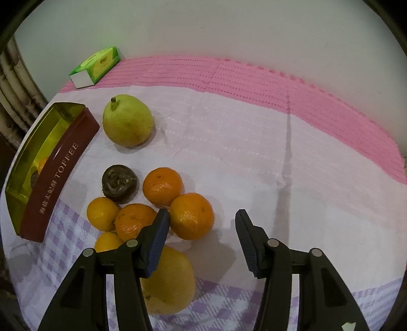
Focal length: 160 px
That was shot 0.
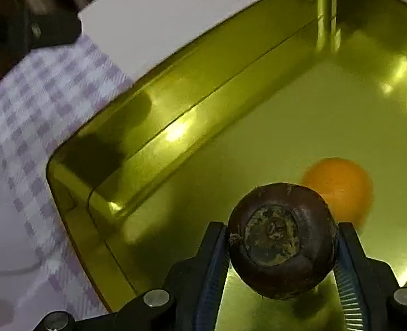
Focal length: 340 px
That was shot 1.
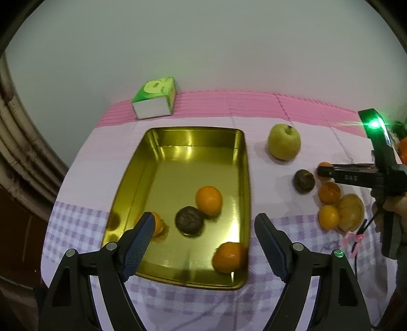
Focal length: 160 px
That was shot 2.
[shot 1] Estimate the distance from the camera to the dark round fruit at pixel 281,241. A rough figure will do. 10 cm.
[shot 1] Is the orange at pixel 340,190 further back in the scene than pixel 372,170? No.
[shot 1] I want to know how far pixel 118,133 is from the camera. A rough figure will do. 21 cm.
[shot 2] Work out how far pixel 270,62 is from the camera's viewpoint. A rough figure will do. 34 cm.
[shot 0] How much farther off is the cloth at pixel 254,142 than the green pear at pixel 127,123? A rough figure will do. 4 cm.
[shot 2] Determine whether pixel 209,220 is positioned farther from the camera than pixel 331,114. No.
